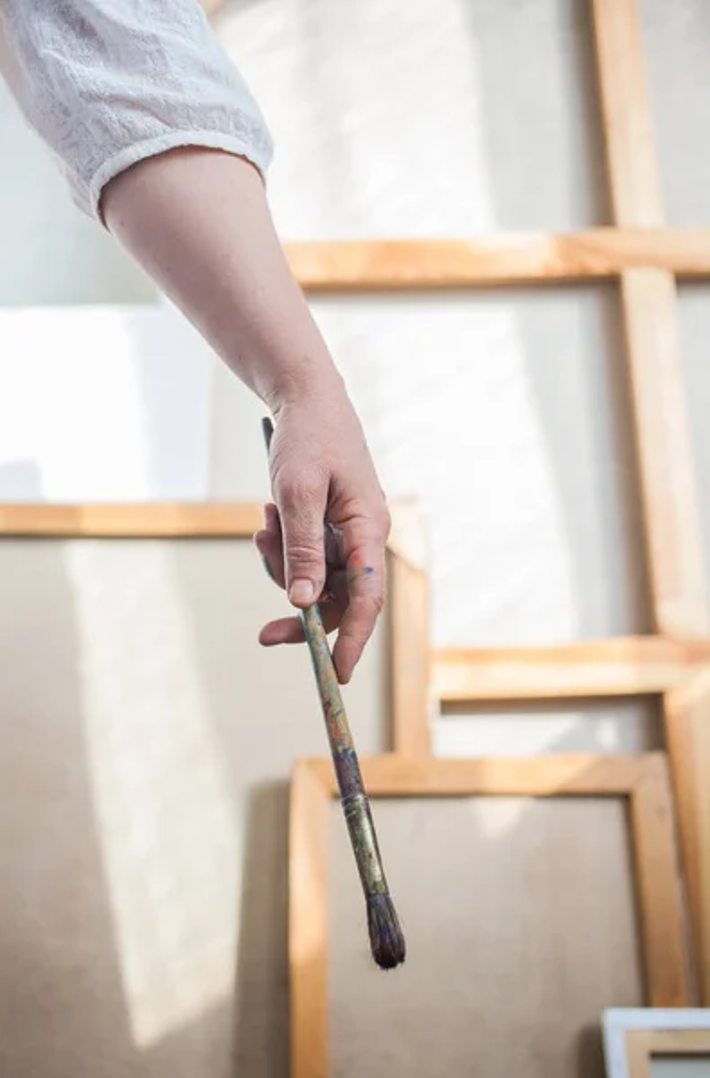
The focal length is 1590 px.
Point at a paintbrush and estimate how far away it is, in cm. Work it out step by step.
Position in the image: (355, 791)
Opposite edges: (268, 419), (392, 963)
Apparent span = √((392 - 268)² + (963 - 419)²) = 558 px
True span ≈ 30.0 cm
Depth = focal length · true span / apparent span = 1590 · 30.0 / 558 = 85.5 cm
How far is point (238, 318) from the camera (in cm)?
96.4
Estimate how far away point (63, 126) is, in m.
0.954
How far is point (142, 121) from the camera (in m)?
0.939
